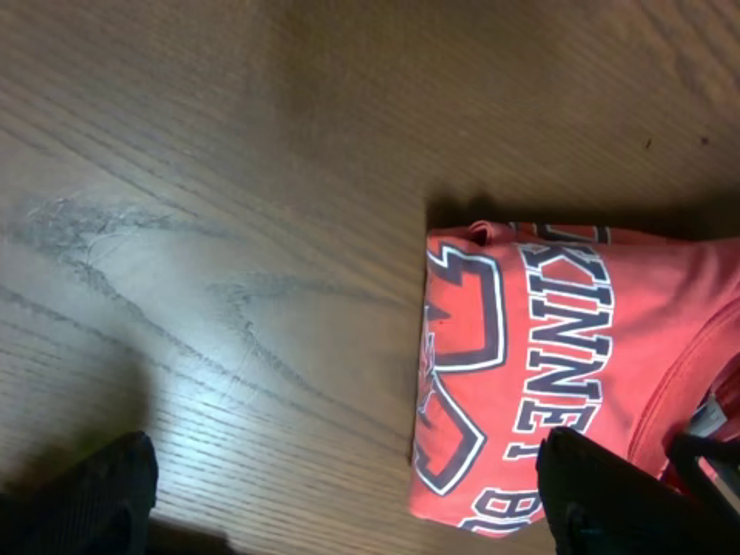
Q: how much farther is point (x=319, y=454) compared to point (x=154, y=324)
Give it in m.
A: 0.051 metres
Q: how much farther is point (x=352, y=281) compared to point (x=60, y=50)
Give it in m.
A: 0.067 metres
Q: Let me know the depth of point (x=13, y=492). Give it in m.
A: 0.273 metres
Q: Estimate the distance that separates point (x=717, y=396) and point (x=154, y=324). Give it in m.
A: 0.315 metres
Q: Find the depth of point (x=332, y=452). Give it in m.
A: 0.314 metres
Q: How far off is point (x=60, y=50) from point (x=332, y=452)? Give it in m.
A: 0.258 metres
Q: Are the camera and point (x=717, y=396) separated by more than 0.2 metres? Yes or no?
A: yes
